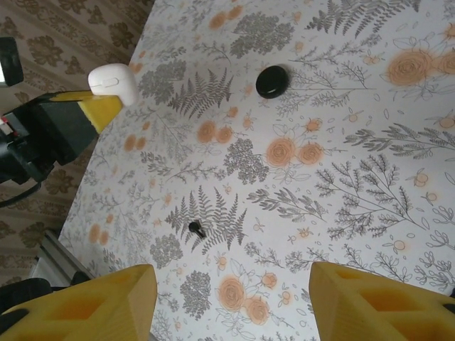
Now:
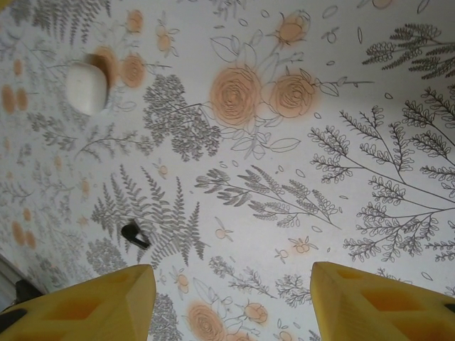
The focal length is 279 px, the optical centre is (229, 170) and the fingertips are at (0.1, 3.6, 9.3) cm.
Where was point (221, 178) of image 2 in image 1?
[264, 194]
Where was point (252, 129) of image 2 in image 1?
[286, 169]
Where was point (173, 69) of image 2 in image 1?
[248, 136]
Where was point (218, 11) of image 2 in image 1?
[279, 113]
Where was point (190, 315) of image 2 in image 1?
[222, 287]
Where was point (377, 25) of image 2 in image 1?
[350, 128]
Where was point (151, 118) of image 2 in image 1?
[228, 160]
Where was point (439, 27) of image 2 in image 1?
[374, 131]
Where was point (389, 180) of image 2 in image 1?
[352, 195]
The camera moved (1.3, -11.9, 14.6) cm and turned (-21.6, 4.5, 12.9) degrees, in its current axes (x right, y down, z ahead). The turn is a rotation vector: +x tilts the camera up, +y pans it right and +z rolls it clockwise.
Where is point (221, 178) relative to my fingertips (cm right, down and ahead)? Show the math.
In image 1: (264, 194)
Lens distortion: small
With the camera's turn undone = (264, 194) rotated by (21.6, -4.5, -12.9) degrees = (235, 81)
Parallax in y = 81 - 178 = -97 px
Pixels from centre = 81 - 170 = -89 px
Depth = (focal length * move down - pixels from centre * move ahead) / parallax = (279 * (-11.9) - (-89) * 14.6) / (-97) = (-3320.1 - (-1299.4)) / (-97) = -2020.7 / (-97) = 20.8 cm
Right of the camera = (x - centre x) * depth / focal length = (221 - 229) * 20.8 / 279 = -0.6 cm
Down from the camera = (y - centre y) * depth / focal length = (178 - 170) * 20.8 / 279 = 0.6 cm
From the fingertips = (right, down, depth) - fingertips = (-0.6, 0.6, 20.8) - (0.1, 3.6, 9.3) = (-0.7, -3.0, 11.5) cm
Between the fingers? no
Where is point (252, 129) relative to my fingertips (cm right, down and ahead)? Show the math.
In image 1: (286, 169)
Lens distortion: small
With the camera's turn undone = (286, 169) rotated by (21.6, -4.5, -12.9) degrees = (253, 48)
Parallax in y = 48 - 129 = -81 px
Pixels from centre = 48 - 170 = -122 px
Depth = (focal length * move down - pixels from centre * move ahead) / parallax = (279 * (-11.9) - (-122) * 14.6) / (-81) = (-3320.1 - (-1781.2)) / (-81) = -1538.9 / (-81) = 19.0 cm
Right of the camera = (x - centre x) * depth / focal length = (252 - 229) * 19.0 / 279 = 1.6 cm
Down from the camera = (y - centre y) * depth / focal length = (129 - 170) * 19.0 / 279 = -2.8 cm
From the fingertips = (right, down, depth) - fingertips = (1.6, -2.8, 19.0) - (0.1, 3.6, 9.3) = (1.5, -6.4, 9.7) cm
Between the fingers? no
